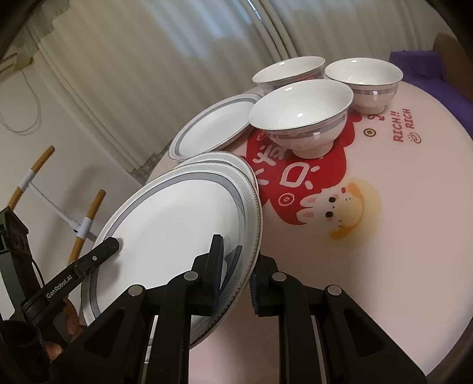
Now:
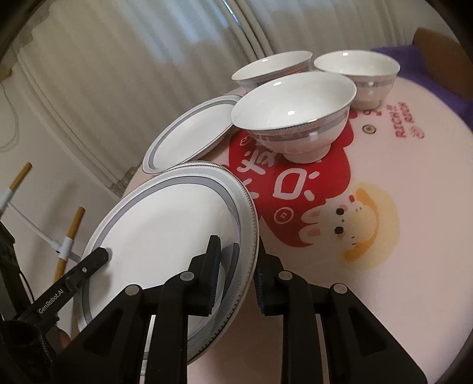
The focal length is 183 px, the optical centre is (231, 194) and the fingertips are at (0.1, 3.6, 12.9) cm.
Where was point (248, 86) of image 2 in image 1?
[266, 88]
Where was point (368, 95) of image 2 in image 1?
[373, 101]
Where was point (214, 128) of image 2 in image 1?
[235, 123]
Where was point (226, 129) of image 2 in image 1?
[245, 126]
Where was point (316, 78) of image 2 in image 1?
[322, 86]
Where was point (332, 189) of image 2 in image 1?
[328, 181]
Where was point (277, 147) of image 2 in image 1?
[286, 144]
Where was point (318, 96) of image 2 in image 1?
[322, 102]
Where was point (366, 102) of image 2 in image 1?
[371, 108]
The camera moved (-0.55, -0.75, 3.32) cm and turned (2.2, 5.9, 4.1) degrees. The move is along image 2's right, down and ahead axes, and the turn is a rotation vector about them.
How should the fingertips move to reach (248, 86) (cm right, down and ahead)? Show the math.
Match in image 1: (266, 88)
Lens distortion: too large to triangulate
Depth ~ 20.1 cm
Right of the camera ~ 2.2 cm
Down from the camera ~ -13.5 cm
From the fingertips = (right, down, depth) - fingertips = (2.2, -13.5, 20.1) - (0.1, 3.6, 12.9) = (2.1, -17.1, 7.2) cm
Between the fingers? no
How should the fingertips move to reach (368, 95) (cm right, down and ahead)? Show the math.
Match in image 1: (373, 101)
Lens distortion: too large to triangulate
Depth ~ 12.5 cm
Right of the camera ~ 13.8 cm
Down from the camera ~ -10.0 cm
From the fingertips = (right, down, depth) - fingertips = (13.8, -10.0, 12.5) - (0.1, 3.6, 12.9) = (13.7, -13.6, -0.4) cm
Between the fingers? no
